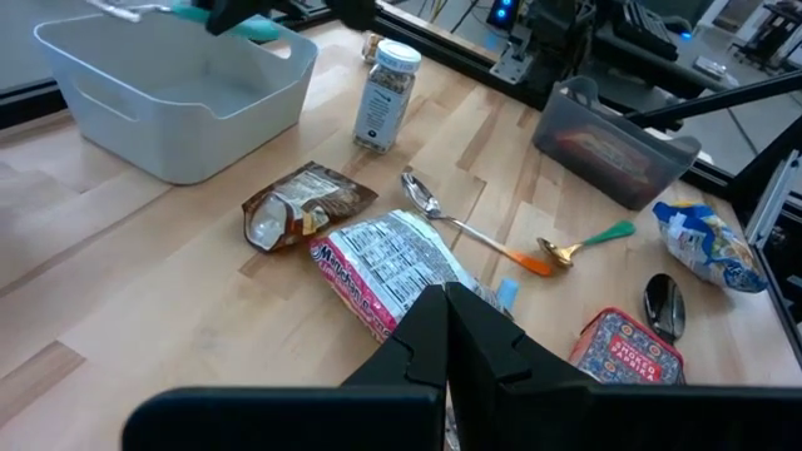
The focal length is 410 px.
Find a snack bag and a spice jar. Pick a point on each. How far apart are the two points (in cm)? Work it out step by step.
Snack bag: pixel (706, 246), depth ≈ 41.0 cm
Spice jar: pixel (391, 77), depth ≈ 39.4 cm
Difference across the image ≈ 36.1 cm
Depth difference = 41.0 − 39.4 = 1.6 cm
Straight-line distance = √(difference across the image² + depth difference²) = √(36.1² + 1.6²) = 36.1 cm
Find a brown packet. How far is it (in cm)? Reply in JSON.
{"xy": [313, 198], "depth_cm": 35.0}
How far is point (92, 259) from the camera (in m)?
0.27
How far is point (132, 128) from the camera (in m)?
0.30
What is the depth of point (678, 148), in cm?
53.4
